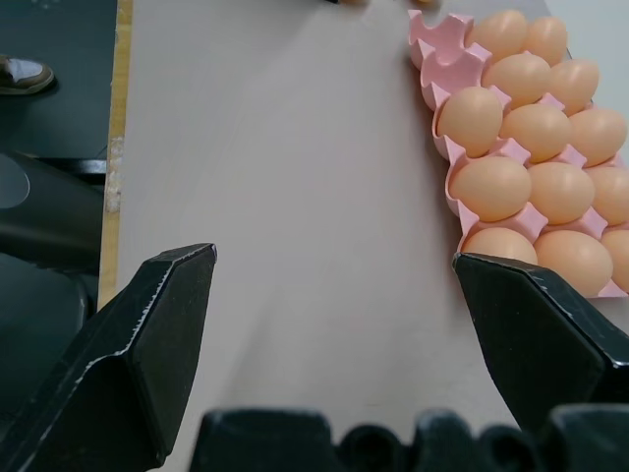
Measured from the camera, point (504,22) is 11.4 in away.
From the viewpoint of this photo, point (416,34) is 11.9 in away.
Checking point (564,247) against point (251,23), the one with less depth is point (564,247).
The depth of point (223,230) is 8.8 in.
